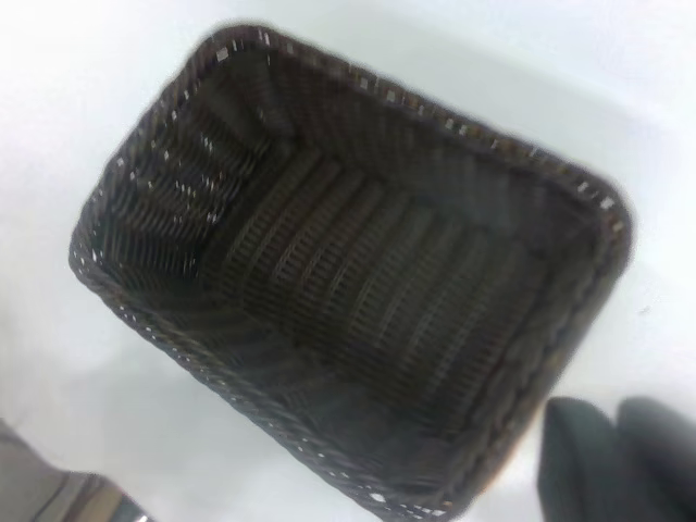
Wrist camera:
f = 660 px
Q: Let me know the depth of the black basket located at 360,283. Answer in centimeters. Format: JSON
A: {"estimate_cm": 48.4}
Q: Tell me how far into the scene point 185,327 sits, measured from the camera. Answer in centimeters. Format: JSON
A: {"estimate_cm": 41.6}
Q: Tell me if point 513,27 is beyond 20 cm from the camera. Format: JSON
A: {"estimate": true}
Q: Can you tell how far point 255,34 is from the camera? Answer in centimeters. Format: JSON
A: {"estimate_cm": 43.6}
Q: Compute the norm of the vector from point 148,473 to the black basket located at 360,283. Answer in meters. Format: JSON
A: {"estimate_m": 0.219}
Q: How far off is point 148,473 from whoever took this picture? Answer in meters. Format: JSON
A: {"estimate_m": 0.510}
